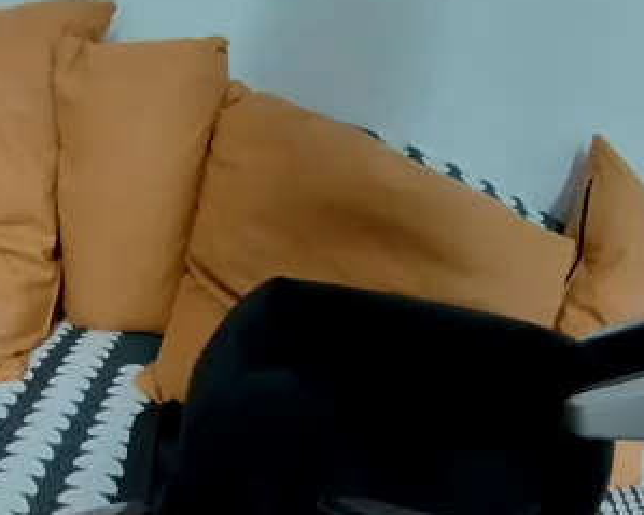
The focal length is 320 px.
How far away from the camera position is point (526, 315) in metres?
0.382

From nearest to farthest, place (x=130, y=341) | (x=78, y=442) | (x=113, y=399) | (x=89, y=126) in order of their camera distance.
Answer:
(x=78, y=442)
(x=113, y=399)
(x=89, y=126)
(x=130, y=341)

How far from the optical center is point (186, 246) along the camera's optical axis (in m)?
0.333

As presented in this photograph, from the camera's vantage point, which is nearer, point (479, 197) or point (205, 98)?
point (205, 98)

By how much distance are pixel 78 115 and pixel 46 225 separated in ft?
0.405

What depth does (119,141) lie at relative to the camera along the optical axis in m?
0.287

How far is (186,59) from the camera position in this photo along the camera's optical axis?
0.308 m

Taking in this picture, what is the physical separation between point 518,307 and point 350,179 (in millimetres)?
243

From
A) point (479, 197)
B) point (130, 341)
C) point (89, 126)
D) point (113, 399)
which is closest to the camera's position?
point (113, 399)

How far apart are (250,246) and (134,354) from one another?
18.1 cm

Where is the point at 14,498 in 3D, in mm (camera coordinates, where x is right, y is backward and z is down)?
(-223, -125, 170)

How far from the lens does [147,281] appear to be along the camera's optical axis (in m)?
0.324

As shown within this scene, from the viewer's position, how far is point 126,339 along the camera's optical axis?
327 millimetres

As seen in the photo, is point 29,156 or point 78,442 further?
point 29,156

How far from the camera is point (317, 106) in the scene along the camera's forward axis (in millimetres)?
467

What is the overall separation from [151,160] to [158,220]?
0.062 meters

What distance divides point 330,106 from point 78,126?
323 millimetres

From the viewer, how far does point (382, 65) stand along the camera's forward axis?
1.490ft

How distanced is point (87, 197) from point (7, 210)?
0.094m

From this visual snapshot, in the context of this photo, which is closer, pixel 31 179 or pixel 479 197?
pixel 31 179

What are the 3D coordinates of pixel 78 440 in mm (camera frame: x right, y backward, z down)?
(-203, -193, 149)

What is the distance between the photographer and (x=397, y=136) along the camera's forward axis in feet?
1.625

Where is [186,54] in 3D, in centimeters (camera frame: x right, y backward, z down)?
(-12.5, -30.9, -21.7)
